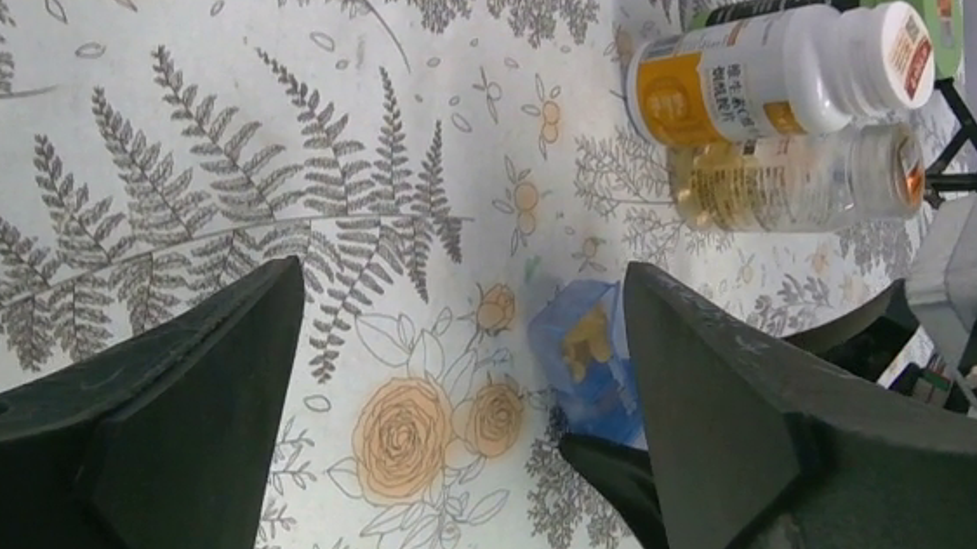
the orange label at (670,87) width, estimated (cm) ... 2.8
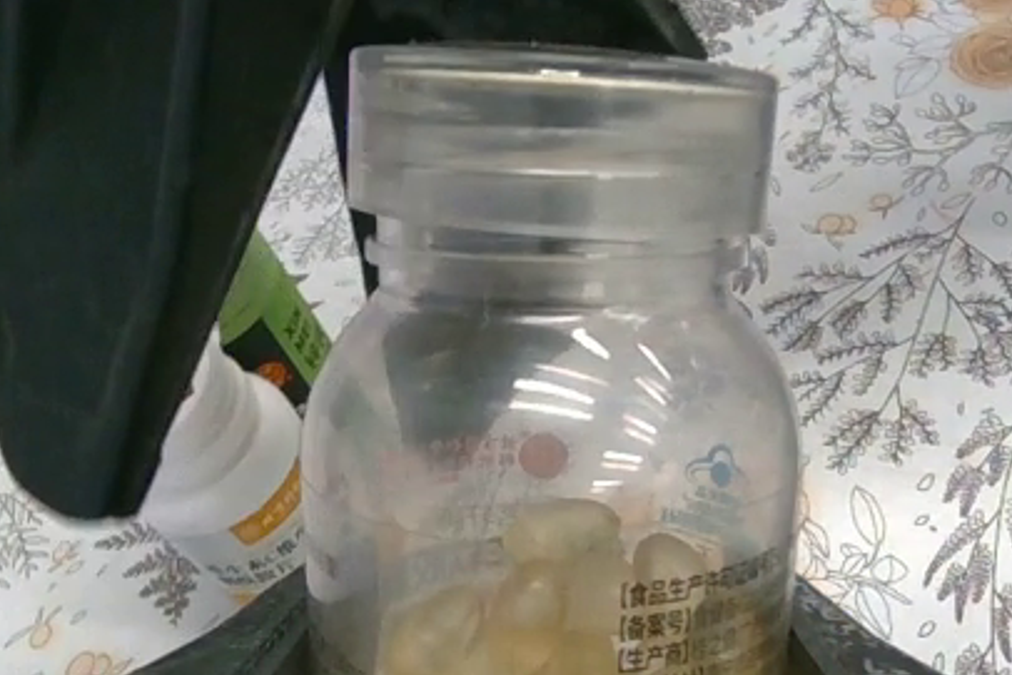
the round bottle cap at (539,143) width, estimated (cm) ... 1.4
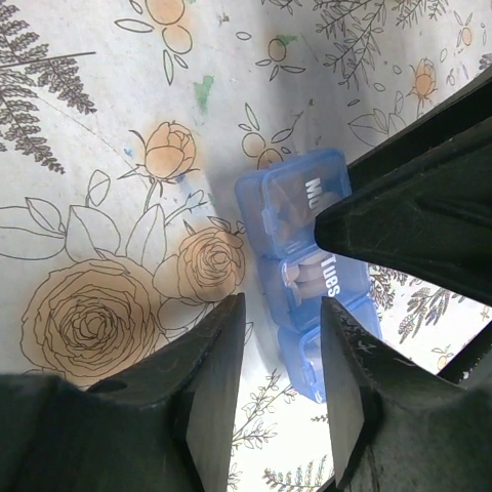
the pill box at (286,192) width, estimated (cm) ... 3.9
